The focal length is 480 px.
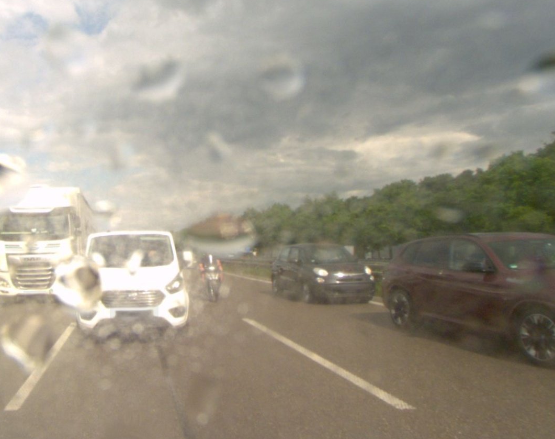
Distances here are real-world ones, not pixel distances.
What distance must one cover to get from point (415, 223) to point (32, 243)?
6584 cm

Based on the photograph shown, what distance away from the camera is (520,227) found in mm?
51458

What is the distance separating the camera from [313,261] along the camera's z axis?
643 inches

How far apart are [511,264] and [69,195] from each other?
11.6 m

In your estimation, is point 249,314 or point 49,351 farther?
point 249,314

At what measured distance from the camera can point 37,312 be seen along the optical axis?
1339cm

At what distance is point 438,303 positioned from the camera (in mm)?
8481

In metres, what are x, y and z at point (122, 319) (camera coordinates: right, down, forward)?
(-2.60, 1.67, 7.59)

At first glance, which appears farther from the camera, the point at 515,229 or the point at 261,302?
the point at 515,229

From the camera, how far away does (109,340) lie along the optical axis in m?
7.32

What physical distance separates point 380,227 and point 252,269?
46264 millimetres

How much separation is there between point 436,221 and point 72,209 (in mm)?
59026

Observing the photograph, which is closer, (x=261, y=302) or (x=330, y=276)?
(x=330, y=276)

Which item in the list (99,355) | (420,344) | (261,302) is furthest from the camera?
(261,302)

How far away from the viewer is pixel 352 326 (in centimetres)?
1057

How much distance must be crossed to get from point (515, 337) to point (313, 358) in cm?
244

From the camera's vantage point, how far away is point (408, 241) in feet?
247

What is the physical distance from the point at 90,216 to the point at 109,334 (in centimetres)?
1553

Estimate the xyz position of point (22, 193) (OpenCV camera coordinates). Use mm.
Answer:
(-8125, -953, 13760)

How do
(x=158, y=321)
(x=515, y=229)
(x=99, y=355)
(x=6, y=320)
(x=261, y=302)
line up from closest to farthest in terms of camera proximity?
(x=99, y=355) → (x=158, y=321) → (x=6, y=320) → (x=261, y=302) → (x=515, y=229)

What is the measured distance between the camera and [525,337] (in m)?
7.02

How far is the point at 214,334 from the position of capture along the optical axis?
9.33 metres

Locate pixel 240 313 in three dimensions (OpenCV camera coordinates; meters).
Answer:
(-1.06, 2.39, 12.39)
